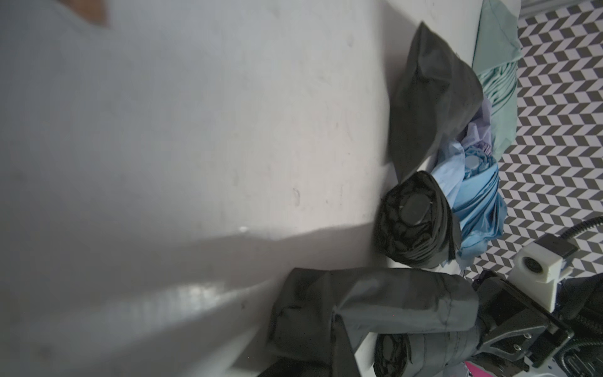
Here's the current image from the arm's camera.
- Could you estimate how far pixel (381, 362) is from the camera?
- 20.8 cm
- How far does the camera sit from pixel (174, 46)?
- 5.7 cm
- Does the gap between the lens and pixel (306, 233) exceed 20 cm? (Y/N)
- N
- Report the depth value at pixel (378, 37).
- 12.1 cm
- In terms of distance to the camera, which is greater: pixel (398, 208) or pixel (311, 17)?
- pixel (398, 208)
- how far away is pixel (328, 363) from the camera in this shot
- 7.0 cm
